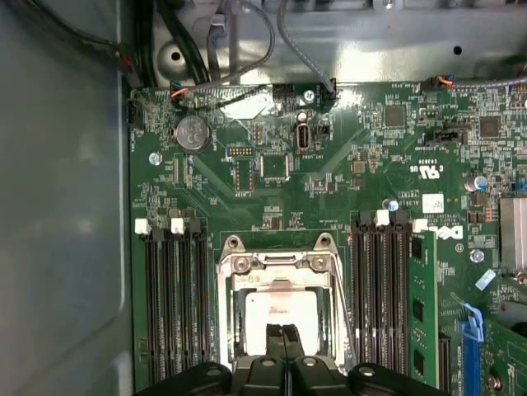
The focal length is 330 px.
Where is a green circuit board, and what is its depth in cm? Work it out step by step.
Position in the image: (269, 183)
Opposite edges: (131, 238), (499, 238)
Apparent size = 499 - 131 = 368 px
Actual size ~ 22.5 cm
Depth = focal length * actual size / apparent size = 330 * 22.5 / 368 = 20.2 cm
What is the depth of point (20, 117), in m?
0.114
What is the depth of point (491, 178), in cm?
19.7
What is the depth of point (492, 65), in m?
0.212
